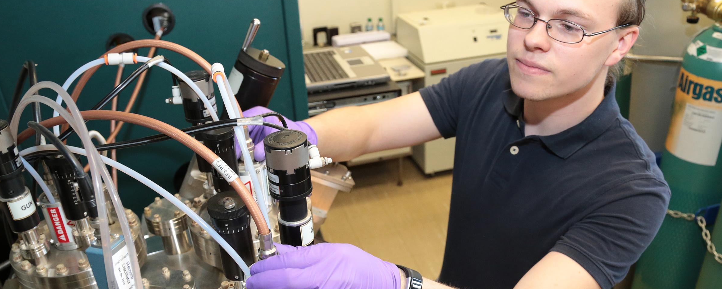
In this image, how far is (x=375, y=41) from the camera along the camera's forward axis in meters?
2.99

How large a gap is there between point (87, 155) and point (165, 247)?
0.36m

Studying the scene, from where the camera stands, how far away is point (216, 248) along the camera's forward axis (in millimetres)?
778

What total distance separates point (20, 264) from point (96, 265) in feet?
0.57

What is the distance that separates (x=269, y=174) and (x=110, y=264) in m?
0.21

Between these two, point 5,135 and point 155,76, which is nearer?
point 5,135

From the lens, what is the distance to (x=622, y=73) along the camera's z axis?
4.37ft

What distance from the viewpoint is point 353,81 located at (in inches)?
96.5

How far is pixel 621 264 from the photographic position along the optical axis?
86cm

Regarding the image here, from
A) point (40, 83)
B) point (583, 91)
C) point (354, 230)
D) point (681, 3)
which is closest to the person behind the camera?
point (40, 83)

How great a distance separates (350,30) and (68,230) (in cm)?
247

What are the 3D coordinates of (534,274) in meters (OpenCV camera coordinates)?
(0.29, 0.22, 0.84)

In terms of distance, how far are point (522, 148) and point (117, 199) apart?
791 millimetres

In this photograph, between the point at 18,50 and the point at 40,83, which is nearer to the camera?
the point at 40,83

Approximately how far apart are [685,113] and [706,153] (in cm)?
13

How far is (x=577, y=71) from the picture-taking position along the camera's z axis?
3.05 feet

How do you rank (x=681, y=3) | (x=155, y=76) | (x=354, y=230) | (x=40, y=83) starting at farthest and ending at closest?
(x=354, y=230) > (x=681, y=3) > (x=155, y=76) > (x=40, y=83)

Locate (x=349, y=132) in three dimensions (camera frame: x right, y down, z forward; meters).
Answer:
(-0.03, -0.03, 1.20)

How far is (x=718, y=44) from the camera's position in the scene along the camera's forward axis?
56.6 inches

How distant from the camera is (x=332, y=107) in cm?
247

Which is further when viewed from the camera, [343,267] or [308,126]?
[308,126]

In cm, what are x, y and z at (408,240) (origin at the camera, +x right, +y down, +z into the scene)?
(24, 48, 251)

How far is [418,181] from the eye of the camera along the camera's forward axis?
3.01 m
